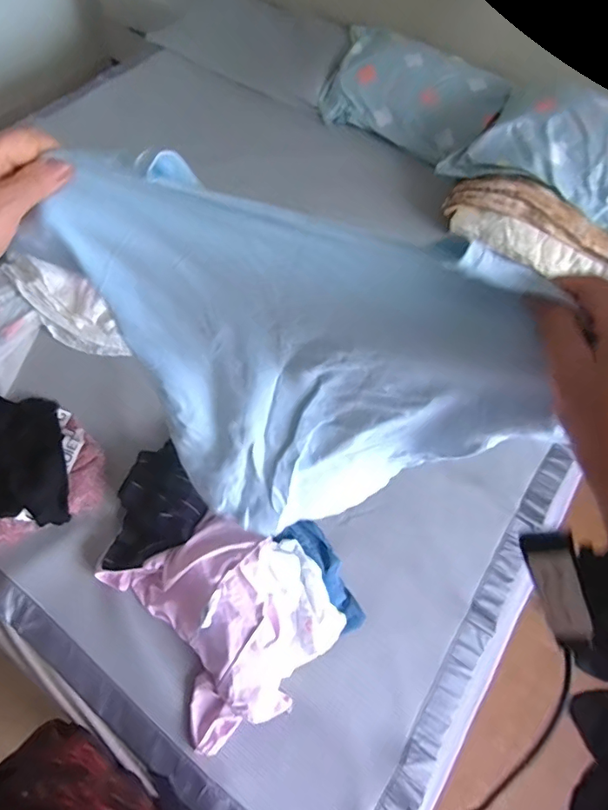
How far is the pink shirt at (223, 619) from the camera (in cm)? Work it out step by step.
Opposite edges: (190, 538), (289, 710)
Actual span ~ 32.9 cm
Span in the image = sqrt((289 - 190)**2 + (710 - 538)**2) = 198 px
Focal length ~ 500 px
Distance = focal length * actual span / span in the image = 500 * 32.9 / 198 = 83.1 cm
